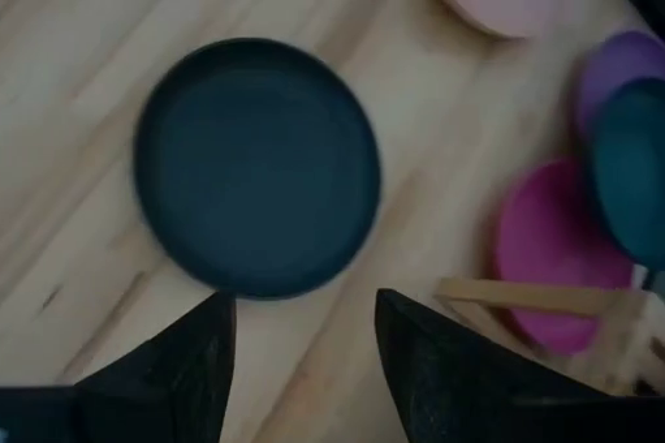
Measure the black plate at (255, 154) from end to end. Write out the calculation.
True size ≈ 19.6 cm
Edge pixels: (257, 39), (257, 296)
Apparent size = 296 - 39 = 257 px
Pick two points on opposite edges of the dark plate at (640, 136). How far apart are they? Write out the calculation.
True size ≈ 18.4 cm
Edge pixels: (638, 81), (638, 262)
Apparent size = 262 - 81 = 181 px
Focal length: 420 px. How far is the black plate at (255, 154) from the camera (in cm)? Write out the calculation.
Distance = focal length * true size / apparent size = 420 * 19.6 / 257 = 32.0 cm
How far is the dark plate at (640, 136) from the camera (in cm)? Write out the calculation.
Distance = focal length * true size / apparent size = 420 * 18.4 / 181 = 42.7 cm
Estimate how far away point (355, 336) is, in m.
0.364
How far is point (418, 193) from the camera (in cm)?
39.3
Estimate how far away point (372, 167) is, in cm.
35.6
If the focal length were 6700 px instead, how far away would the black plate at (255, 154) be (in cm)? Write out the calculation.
Distance = focal length * true size / apparent size = 6700 * 19.6 / 257 = 511.0 cm
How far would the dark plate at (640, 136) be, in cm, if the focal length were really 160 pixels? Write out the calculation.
Distance = focal length * true size / apparent size = 160 * 18.4 / 181 = 16.3 cm
